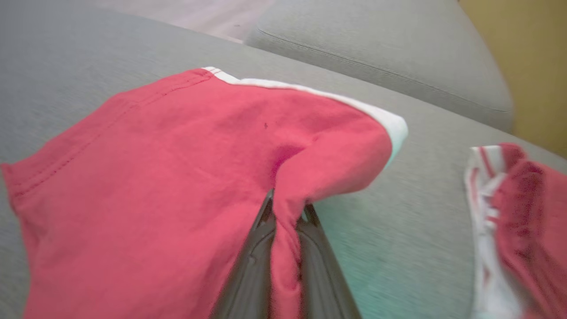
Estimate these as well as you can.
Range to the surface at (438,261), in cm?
roughly 13.6 cm
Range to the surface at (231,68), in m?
roughly 0.237 m
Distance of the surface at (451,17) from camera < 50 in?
yes
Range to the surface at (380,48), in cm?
roughly 39.8 cm
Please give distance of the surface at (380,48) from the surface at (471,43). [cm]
roughly 30.4 cm
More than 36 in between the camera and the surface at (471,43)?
no
